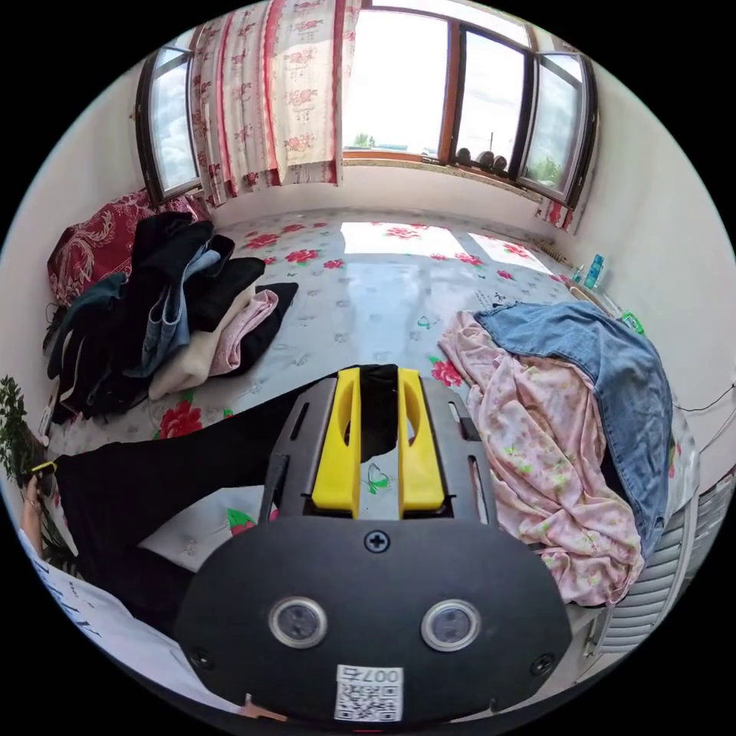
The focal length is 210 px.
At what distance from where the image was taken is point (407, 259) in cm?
80.9

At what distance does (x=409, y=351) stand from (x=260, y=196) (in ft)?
4.81

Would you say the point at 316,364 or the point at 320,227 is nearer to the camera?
the point at 316,364

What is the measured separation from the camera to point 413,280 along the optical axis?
2.319 ft

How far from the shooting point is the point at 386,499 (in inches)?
12.70

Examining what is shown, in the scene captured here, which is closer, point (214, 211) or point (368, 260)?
point (368, 260)

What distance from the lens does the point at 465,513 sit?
52mm

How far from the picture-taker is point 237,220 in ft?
3.69

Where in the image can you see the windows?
(399, 84)

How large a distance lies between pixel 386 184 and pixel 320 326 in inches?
46.70

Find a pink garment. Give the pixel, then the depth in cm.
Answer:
(537, 452), 31.6 cm

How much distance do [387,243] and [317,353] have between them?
72.7 centimetres

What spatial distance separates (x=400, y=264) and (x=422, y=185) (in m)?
0.84

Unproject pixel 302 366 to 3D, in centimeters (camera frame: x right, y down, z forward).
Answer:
(-15.6, -2.1, 48.4)

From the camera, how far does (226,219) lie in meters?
1.10

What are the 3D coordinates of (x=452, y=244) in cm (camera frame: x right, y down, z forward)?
(43.8, -68.8, 95.9)

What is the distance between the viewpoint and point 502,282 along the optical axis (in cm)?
76.2

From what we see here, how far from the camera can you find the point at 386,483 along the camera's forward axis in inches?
13.33

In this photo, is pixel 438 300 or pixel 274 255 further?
pixel 274 255
